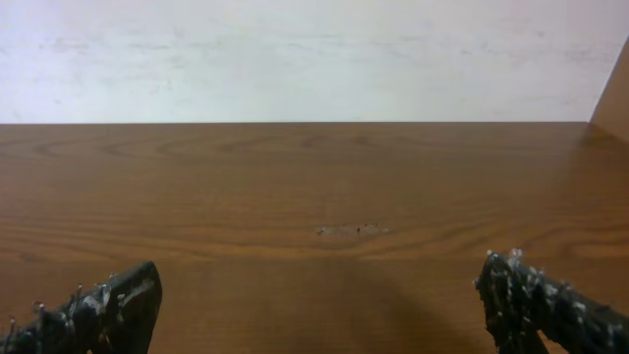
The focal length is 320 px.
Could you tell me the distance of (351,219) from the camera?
0.37m

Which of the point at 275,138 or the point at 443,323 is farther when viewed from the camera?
the point at 275,138

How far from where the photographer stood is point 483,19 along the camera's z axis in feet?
1.73

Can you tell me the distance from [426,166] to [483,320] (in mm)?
251

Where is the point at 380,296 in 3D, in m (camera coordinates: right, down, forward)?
(0.062, 0.108, 0.284)

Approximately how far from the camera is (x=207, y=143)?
0.54 meters

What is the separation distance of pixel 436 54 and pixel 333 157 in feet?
0.88

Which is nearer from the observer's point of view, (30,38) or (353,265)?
(353,265)

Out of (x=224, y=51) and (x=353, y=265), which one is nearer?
(x=353, y=265)

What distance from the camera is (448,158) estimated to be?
496 millimetres

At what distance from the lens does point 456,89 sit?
0.59 m

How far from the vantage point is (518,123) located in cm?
61.8

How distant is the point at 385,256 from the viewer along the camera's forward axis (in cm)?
32.6

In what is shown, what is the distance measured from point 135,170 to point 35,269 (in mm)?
187

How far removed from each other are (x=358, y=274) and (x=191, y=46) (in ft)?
1.53

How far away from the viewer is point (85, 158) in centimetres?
49.5

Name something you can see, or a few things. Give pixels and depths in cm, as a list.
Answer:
- white wall [314,49]: 54.9 cm

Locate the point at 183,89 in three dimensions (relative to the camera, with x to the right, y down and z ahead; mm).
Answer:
(-234, -156, 580)
